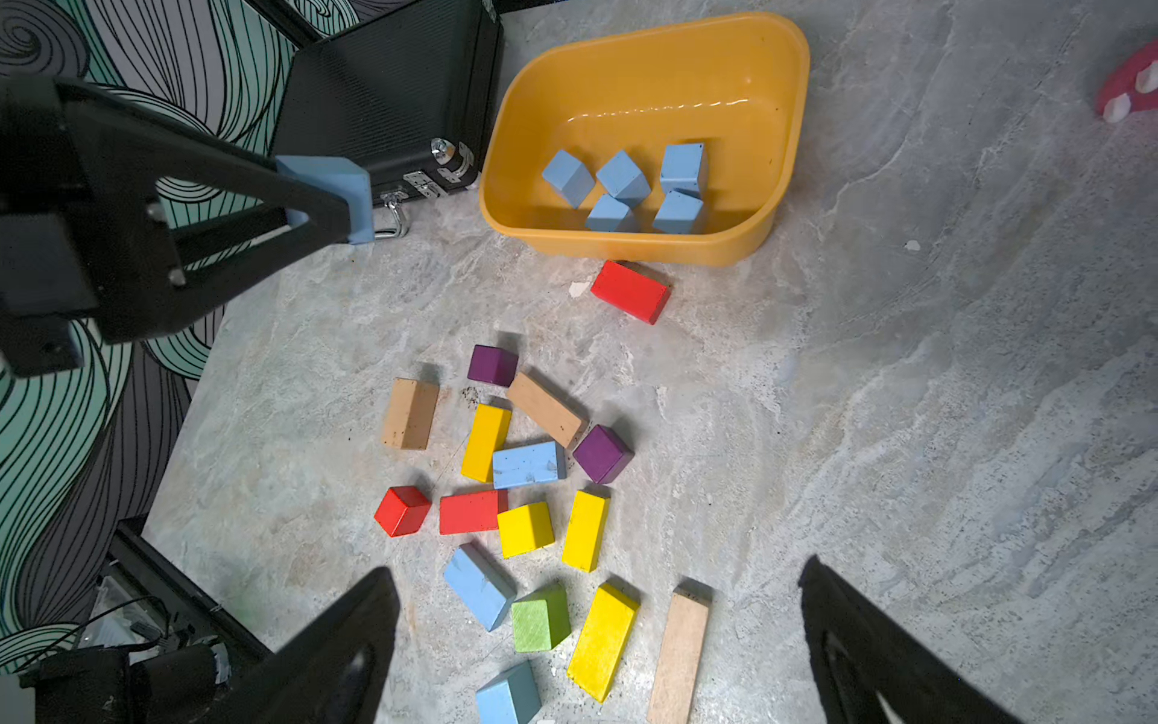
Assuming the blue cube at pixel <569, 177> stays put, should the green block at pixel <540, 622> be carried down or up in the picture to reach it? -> Up.
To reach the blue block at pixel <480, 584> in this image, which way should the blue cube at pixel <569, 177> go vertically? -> Down.
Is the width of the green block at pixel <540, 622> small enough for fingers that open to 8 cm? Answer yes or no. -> Yes.
